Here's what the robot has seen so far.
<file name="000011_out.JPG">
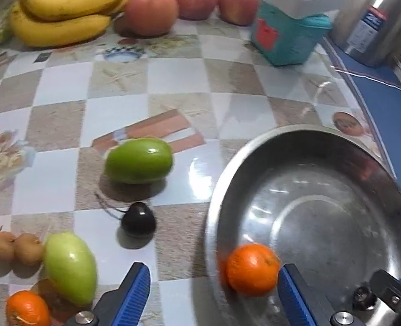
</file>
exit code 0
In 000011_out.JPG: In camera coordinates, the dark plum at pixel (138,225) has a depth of one hundred eighty millimetres.
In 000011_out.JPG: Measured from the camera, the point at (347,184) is two hundred forty-four millimetres away.
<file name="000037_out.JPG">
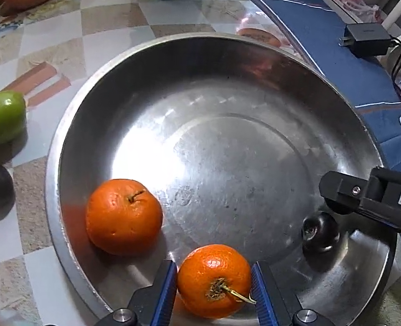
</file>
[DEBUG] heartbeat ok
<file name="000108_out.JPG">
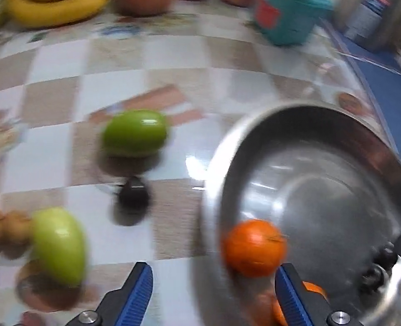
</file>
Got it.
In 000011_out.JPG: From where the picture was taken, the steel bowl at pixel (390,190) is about two hundred twenty-two millimetres away.
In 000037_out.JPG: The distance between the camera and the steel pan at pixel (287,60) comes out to one hundred ninety-eight millimetres.
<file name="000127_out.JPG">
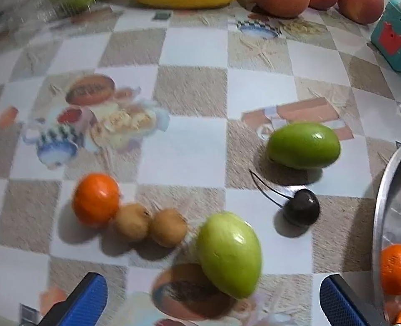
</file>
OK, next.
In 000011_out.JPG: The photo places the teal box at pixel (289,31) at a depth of two hundred seventy-one millimetres.
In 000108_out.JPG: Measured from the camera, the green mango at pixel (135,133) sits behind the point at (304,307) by one hundred five millimetres.
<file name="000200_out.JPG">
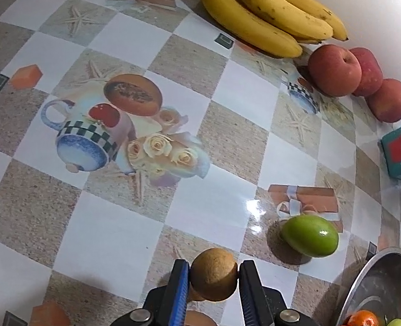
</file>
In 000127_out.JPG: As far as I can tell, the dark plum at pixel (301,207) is one hundred sixty-three millimetres from the camera.
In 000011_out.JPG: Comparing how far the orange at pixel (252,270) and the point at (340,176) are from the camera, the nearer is the orange at pixel (252,270).
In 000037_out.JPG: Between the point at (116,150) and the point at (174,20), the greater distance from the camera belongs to the point at (174,20).
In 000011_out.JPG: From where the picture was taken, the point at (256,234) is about two hundred five millimetres away.
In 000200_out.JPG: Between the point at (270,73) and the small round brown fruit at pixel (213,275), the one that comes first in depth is the small round brown fruit at pixel (213,275).
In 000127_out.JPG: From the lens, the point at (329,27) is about two hundred eighty-four millimetres away.
